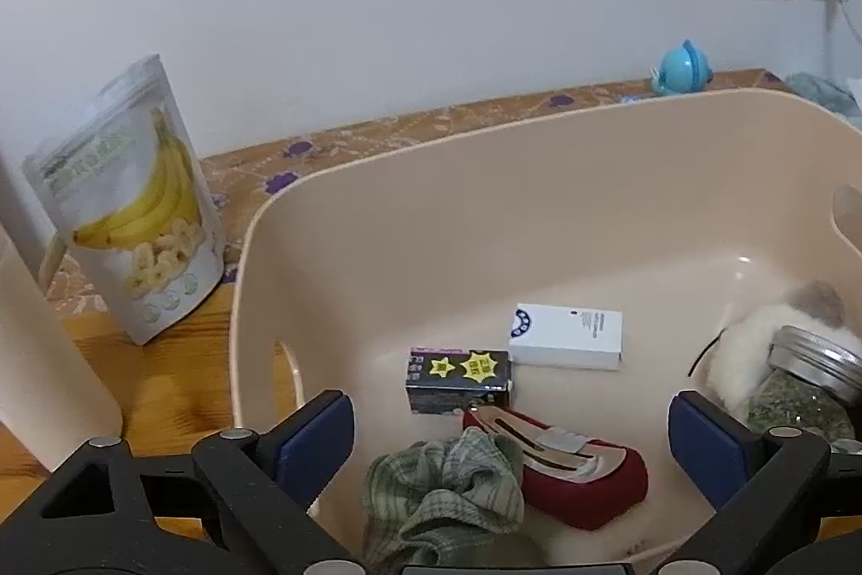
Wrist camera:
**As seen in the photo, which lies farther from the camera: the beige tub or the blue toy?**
the blue toy

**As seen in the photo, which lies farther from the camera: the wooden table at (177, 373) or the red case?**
the wooden table

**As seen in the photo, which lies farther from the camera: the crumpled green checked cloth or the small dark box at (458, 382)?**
the small dark box

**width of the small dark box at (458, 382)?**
around 3.0 centimeters

